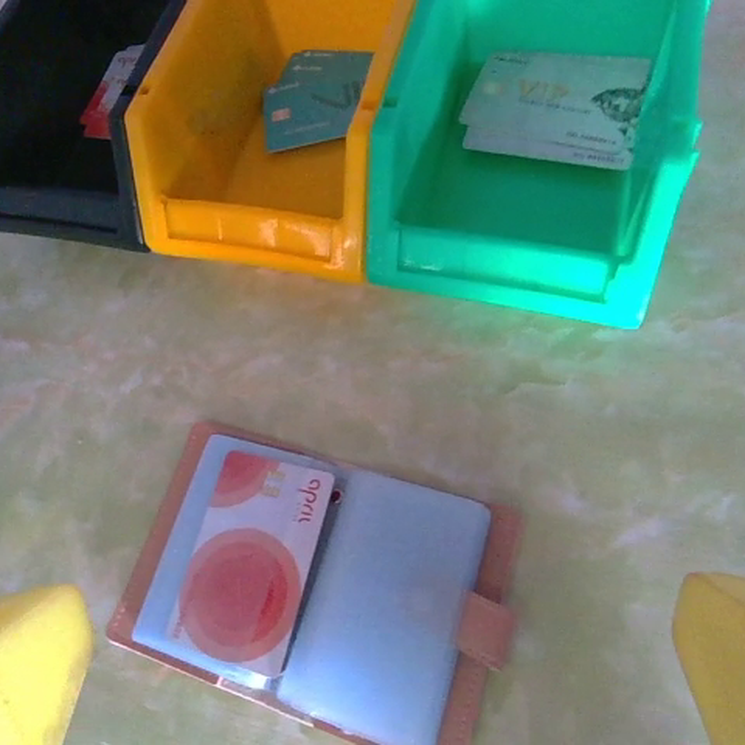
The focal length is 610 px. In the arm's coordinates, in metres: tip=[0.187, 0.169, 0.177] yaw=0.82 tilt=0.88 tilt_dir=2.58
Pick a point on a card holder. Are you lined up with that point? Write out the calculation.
Card holder: pixel (405, 621)
Where the gripper would land, going straight down: (468, 631)
Gap right in the picture ~ -0.024 m
Gap up in the picture ~ 0.004 m
Picture right, in the arm's axes = (cos(yaw), sin(yaw)) = (cos(0.82), sin(0.82)) = (0.682, 0.731)
Picture up, in the arm's axes = (-sin(yaw), cos(yaw)) = (-0.731, 0.682)
Move = gap right * picture right + gap up * picture up = -0.024 * (0.682, 0.731) + 0.004 * (-0.731, 0.682) = (-0.019, -0.015) m
Goal = tip + move = (0.187, 0.169) + (-0.019, -0.015) = (0.168, 0.154) m
Distance to move = sqrt((-0.019)**2 + (-0.015)**2) = 0.024 m
Lined up (within 0.02 m)? 0.024 >= 0.02, so no
